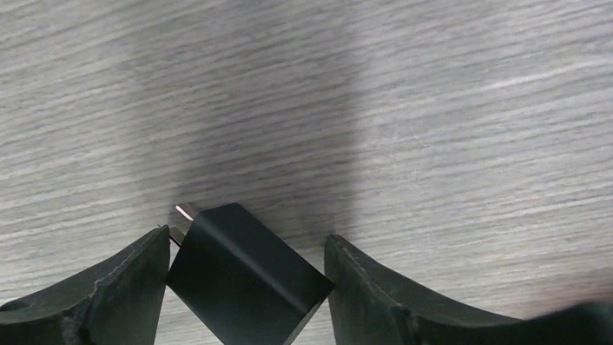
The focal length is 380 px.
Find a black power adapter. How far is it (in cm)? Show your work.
Location: (250, 287)
Edges: (184, 237), (298, 333)
Span in pixels = sqrt((298 - 184)^2 + (333 - 237)^2) = 149 px
Actual span ≈ 5.0 cm
Depth = focal length * actual span / span in pixels = 380 * 5.0 / 149 = 12.8 cm
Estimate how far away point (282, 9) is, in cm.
12.0
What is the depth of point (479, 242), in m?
0.147
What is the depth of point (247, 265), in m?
0.122
